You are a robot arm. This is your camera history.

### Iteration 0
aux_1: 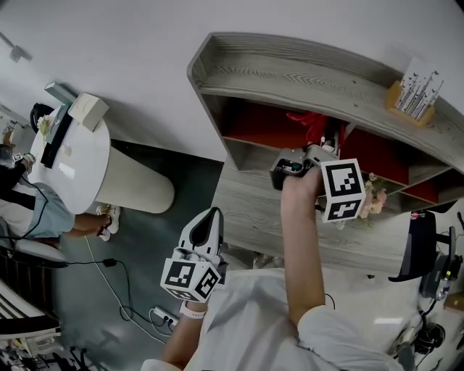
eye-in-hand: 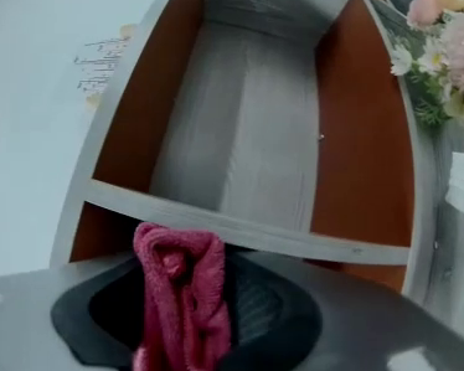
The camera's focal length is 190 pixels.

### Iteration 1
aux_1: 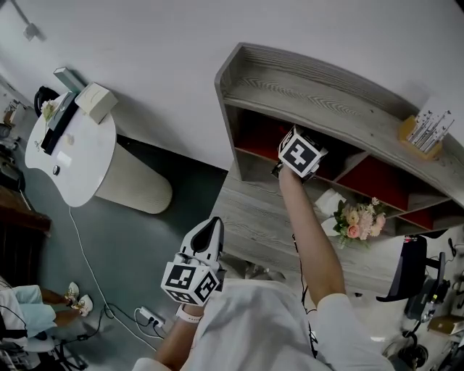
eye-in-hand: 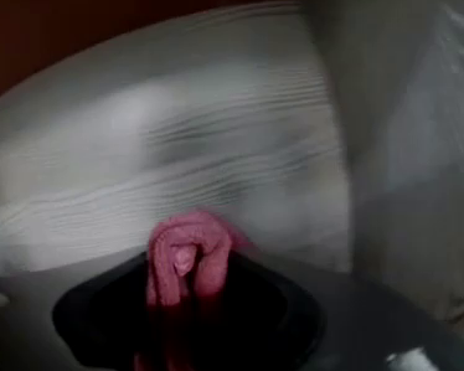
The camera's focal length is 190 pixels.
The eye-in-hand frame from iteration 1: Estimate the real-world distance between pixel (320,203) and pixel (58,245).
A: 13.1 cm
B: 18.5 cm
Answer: B
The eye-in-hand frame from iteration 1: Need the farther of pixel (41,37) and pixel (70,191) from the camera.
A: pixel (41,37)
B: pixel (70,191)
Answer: B
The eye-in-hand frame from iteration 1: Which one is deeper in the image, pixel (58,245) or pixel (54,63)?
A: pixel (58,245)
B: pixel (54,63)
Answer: A
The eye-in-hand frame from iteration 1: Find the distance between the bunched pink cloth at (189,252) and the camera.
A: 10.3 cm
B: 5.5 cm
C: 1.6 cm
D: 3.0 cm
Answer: A
